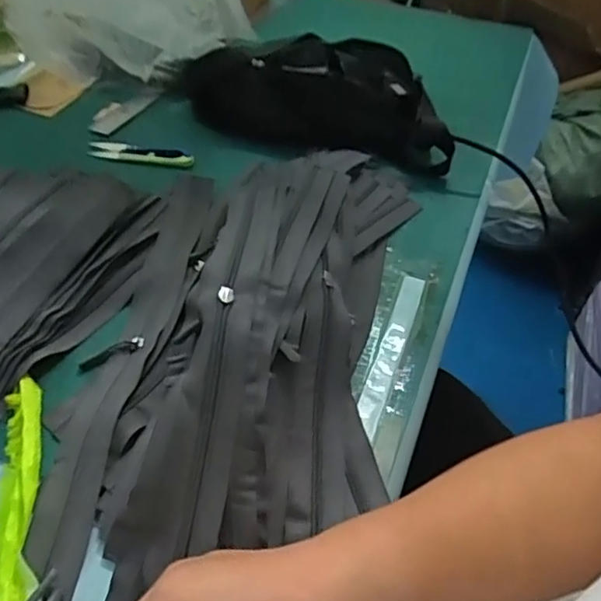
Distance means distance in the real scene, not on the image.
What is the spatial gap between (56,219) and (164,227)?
3.72 inches

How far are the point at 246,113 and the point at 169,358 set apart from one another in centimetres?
34.6

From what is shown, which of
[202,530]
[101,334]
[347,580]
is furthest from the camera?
[101,334]

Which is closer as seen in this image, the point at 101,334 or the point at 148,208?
the point at 101,334

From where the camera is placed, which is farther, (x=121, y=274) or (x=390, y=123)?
(x=390, y=123)

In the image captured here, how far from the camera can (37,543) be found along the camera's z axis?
1.180 ft

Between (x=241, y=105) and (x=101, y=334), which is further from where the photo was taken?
(x=241, y=105)

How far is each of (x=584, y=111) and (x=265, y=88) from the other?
112.8cm

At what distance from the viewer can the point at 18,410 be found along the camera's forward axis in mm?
409

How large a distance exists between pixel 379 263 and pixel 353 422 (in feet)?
0.57

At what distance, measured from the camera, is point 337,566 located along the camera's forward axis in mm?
286

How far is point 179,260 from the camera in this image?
0.52 m

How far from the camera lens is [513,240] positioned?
1528mm

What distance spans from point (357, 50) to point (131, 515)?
21.01 inches

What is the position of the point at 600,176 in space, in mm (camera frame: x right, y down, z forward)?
(705, -292, 1367)

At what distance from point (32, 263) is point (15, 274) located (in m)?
0.02

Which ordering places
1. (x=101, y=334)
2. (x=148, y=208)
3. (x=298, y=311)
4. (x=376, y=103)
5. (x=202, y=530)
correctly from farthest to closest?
(x=376, y=103), (x=148, y=208), (x=101, y=334), (x=298, y=311), (x=202, y=530)

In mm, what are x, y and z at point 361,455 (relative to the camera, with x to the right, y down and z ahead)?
(43, 109, 410)

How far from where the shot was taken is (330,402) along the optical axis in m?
0.42

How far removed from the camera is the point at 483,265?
1.55m

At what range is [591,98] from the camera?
1.47 meters

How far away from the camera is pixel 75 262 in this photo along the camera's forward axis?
509mm

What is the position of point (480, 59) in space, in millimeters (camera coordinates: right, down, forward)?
(322, -431, 1040)
